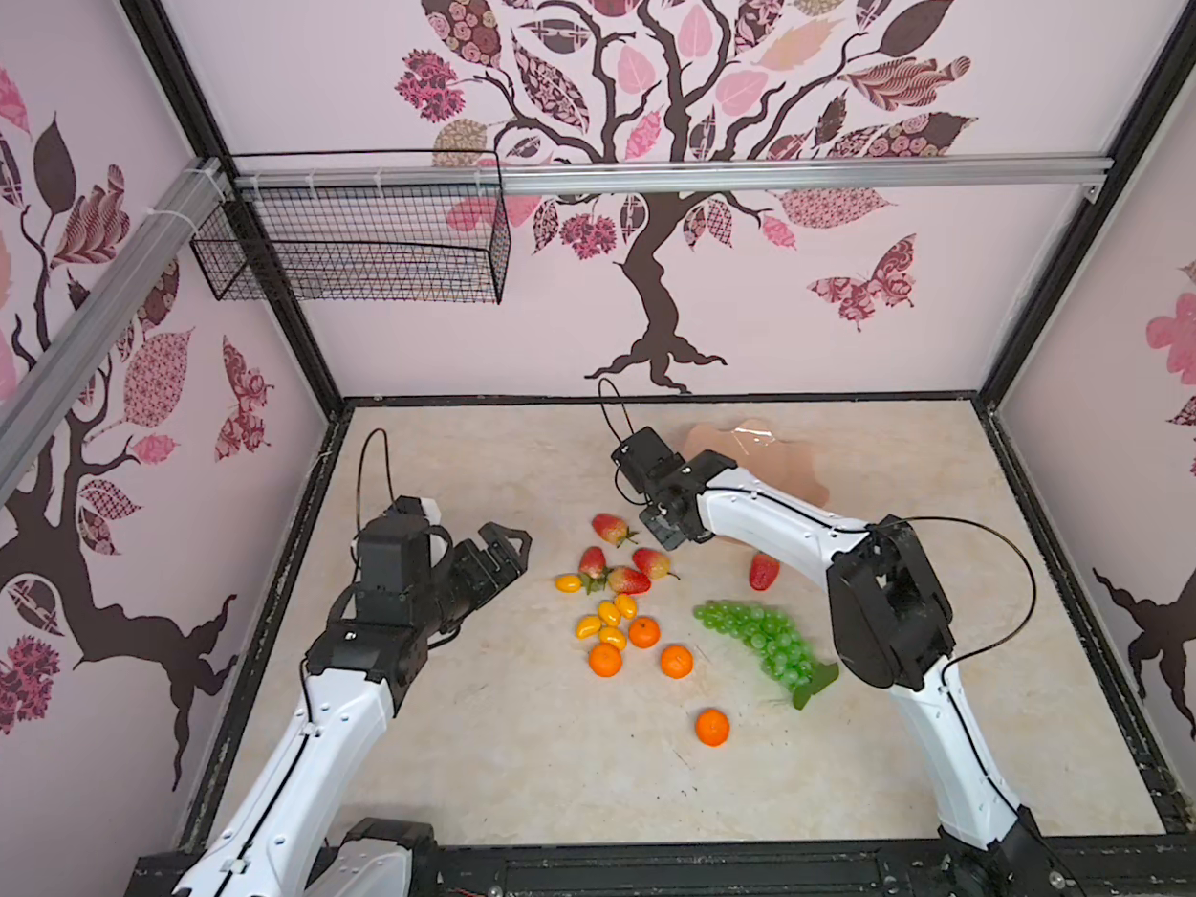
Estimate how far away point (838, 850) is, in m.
0.793
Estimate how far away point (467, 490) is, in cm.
111.1
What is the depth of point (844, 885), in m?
0.773
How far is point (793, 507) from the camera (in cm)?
66.0
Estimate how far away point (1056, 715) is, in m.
0.886
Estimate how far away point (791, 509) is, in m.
0.659
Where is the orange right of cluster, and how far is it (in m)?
(677, 662), 0.897 m
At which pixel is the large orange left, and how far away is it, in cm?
(604, 659), 90.4 cm
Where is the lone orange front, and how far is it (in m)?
(712, 726), 0.843 m
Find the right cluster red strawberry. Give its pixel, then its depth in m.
(656, 565), 0.989 m
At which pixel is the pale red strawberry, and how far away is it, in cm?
(626, 579), 97.9 cm
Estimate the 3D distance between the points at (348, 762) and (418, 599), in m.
0.177
